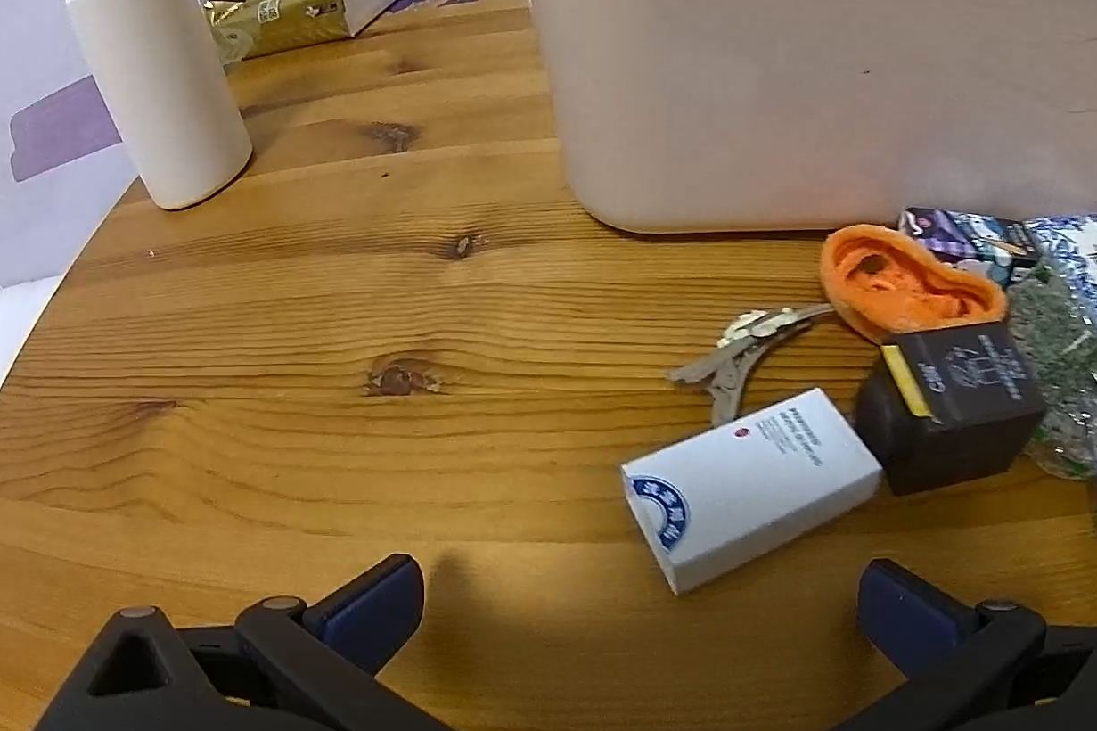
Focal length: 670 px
How far does the camera sit from the white tumbler seen at (x=135, y=12)?
A. 364 millimetres
B. 689 millimetres
C. 192 millimetres
D. 101 millimetres
-> C
How broad is the white box seen at (x=743, y=488)?
A. 57 millimetres
B. 96 millimetres
C. 33 millimetres
-> C
What's the distance to the white box seen at (x=743, y=488) from the camera position?
A. 655 millimetres
B. 257 millimetres
C. 411 millimetres
D. 161 millimetres
-> D
